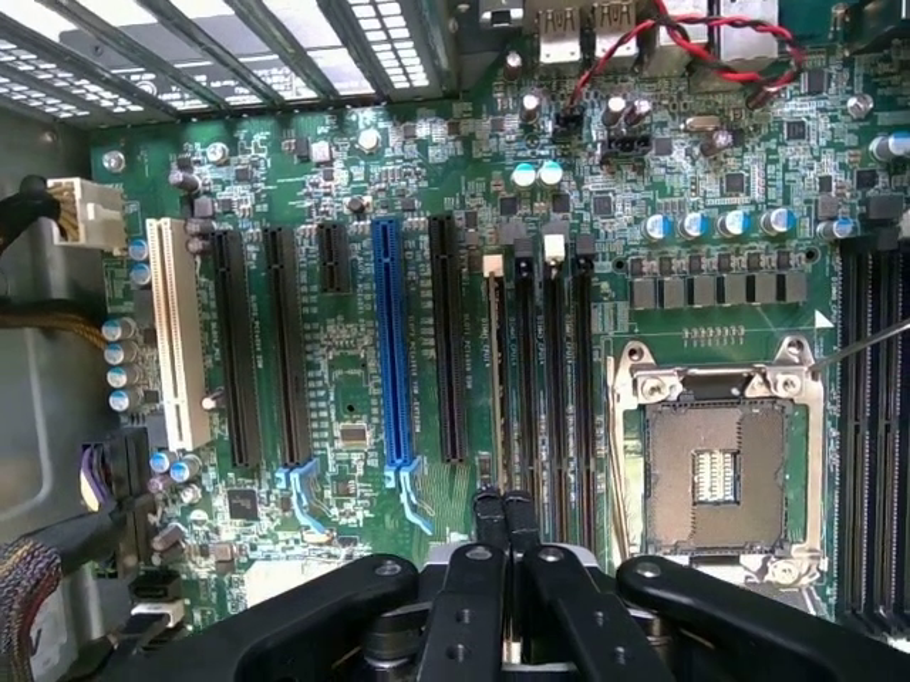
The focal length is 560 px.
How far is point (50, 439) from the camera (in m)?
0.198
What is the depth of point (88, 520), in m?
0.166
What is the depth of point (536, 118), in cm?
19.9
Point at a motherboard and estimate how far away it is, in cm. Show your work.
Pixel: (390, 311)
Endpoints: (108, 339), (838, 326)
Apparent size = sqrt((838 - 108)**2 + (339 - 326)**2) = 730 px
True size ~ 26.9 cm
Depth = focal length * true size / apparent size = 560 * 26.9 / 730 = 20.6 cm
